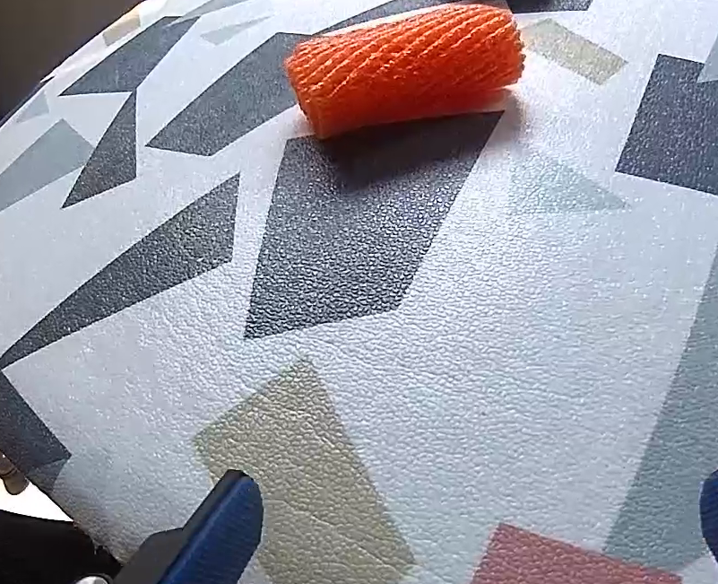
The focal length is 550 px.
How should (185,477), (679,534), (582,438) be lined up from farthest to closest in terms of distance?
(185,477) > (582,438) > (679,534)

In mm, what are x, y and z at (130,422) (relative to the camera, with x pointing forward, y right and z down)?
(192, -88, 47)

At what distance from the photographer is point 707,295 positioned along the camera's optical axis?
172 mm

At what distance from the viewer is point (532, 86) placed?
280 millimetres

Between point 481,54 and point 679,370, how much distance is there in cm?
17.7

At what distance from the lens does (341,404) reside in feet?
0.585

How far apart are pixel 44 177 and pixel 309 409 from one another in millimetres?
281

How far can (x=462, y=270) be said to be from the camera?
20.3 cm

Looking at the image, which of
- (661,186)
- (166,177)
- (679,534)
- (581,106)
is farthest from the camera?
(166,177)

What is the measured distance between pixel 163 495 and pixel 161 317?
78 millimetres

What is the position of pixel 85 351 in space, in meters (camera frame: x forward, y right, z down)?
(0.221, -0.122, 0.023)

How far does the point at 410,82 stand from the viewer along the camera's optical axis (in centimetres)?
24.9

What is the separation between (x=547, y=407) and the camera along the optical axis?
16.1 centimetres

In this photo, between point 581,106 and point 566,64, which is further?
point 566,64

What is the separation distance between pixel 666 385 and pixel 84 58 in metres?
0.559

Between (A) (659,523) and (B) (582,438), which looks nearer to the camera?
(A) (659,523)

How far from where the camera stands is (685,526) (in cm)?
12.6

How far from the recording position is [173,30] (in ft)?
1.476

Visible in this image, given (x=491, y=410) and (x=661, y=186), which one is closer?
(x=491, y=410)

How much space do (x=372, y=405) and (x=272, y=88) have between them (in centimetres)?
23.1

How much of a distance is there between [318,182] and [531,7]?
0.767 feet

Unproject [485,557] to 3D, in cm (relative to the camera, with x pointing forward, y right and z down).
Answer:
(13.7, 3.2, 7.3)

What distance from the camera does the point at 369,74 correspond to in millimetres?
245
